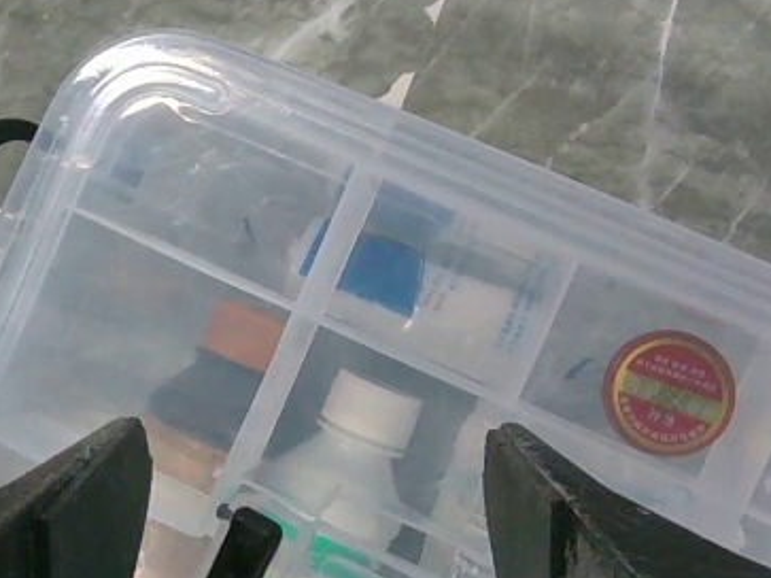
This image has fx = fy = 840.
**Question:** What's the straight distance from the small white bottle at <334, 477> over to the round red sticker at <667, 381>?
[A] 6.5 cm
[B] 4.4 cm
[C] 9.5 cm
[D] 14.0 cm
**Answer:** [A]

